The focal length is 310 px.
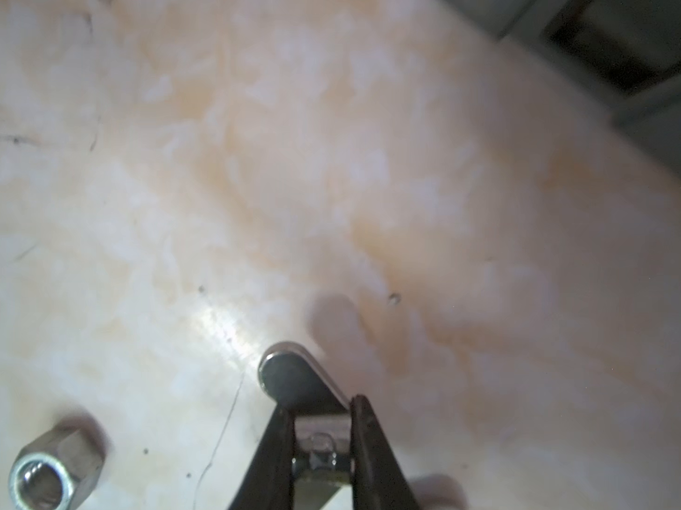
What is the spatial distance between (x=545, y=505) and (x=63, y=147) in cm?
20.0

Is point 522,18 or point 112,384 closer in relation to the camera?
point 522,18

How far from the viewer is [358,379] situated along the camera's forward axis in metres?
0.11

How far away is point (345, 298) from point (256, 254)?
33 millimetres

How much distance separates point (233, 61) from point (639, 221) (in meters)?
0.14

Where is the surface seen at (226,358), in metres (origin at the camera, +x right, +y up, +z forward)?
(-0.040, -0.033, 0.110)

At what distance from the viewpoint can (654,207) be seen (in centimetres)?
10.0

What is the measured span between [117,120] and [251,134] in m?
0.05

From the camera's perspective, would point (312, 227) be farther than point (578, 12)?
Yes

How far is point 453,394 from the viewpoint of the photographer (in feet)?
0.35

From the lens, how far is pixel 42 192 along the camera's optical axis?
109 millimetres

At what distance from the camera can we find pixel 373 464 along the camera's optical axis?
0.231ft

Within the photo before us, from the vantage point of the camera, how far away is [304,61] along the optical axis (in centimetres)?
10.1

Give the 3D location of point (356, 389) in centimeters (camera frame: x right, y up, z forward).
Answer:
(0.5, -4.2, 10.9)

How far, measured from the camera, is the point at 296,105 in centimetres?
10.2

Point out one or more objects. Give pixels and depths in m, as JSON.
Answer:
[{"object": "silver wing nut", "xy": [292, 378], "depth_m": 0.087}, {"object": "hex nut", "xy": [49, 478], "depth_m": 0.110}, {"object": "worktop", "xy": [324, 163], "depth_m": 0.103}]

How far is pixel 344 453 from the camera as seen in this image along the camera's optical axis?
8.7 cm
